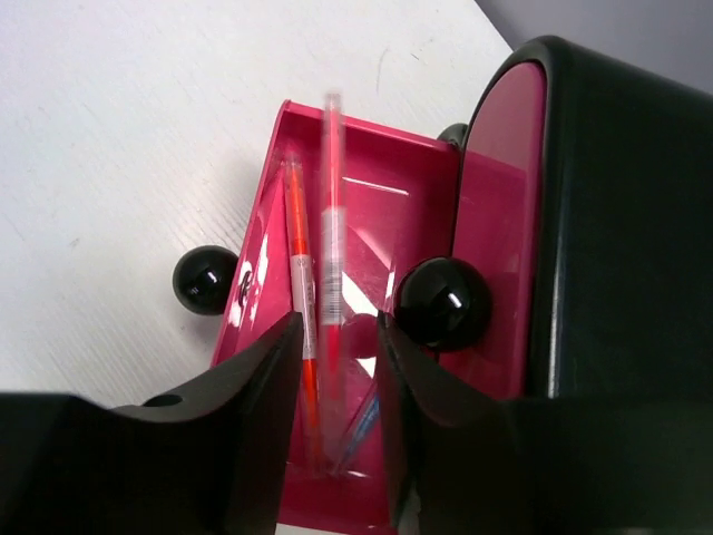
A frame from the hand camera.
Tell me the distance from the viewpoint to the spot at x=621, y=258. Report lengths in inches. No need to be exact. 5 in.
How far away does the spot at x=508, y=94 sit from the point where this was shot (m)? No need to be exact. 0.15 m.
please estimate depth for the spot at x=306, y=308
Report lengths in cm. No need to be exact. 19 cm.
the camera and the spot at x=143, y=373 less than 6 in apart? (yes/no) No.
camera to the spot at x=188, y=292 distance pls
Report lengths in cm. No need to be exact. 18 cm.
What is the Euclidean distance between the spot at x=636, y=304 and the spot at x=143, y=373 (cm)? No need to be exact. 24 cm.
